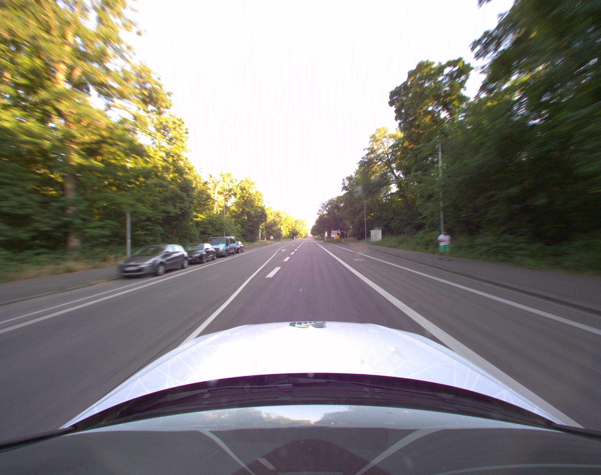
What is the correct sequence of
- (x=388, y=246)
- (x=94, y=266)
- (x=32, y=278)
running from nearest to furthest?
(x=32, y=278), (x=94, y=266), (x=388, y=246)

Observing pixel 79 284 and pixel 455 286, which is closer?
pixel 455 286

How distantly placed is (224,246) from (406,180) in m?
16.5

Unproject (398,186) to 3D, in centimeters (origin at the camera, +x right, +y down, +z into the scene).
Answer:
(1455, -766, 3490)

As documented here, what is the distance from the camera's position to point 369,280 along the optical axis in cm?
765

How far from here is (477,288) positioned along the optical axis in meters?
6.57

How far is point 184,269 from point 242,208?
55.8 meters

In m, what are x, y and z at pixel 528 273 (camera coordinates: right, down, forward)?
(8.07, 1.32, 8.10)

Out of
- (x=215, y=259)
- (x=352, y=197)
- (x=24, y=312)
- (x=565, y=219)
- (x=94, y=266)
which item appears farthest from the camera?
(x=352, y=197)

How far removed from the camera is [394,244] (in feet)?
88.5

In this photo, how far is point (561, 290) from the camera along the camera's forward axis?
5737mm

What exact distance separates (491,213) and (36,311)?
20090mm

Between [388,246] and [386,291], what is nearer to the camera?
[386,291]

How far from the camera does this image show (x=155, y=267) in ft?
33.8

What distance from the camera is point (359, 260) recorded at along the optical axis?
14338mm

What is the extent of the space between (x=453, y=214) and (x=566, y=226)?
7.01 m

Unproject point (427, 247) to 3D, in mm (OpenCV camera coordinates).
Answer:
(11211, 1001, 20527)

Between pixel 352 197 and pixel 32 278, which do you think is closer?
pixel 32 278

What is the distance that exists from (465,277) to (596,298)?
340 centimetres

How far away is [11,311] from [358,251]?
21.5m

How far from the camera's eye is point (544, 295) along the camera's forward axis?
5.56 m

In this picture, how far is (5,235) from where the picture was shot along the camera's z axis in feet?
34.5

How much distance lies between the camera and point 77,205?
41.6 feet
